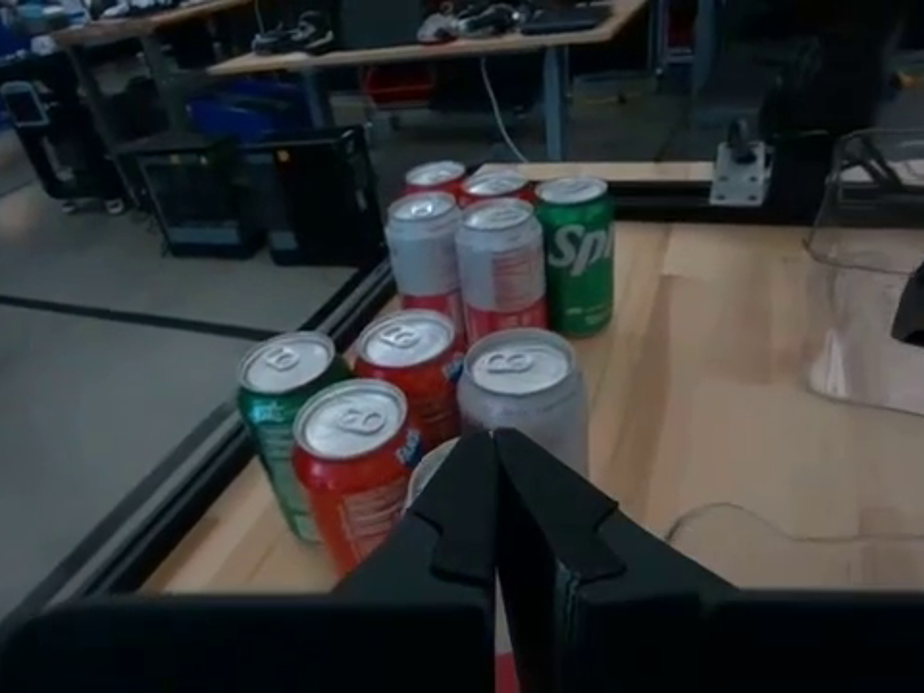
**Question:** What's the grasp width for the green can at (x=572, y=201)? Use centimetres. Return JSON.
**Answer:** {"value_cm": 5}

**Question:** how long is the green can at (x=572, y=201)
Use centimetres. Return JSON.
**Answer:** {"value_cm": 13}

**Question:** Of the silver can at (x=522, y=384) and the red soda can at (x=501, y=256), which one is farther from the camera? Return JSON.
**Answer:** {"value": "red soda can"}

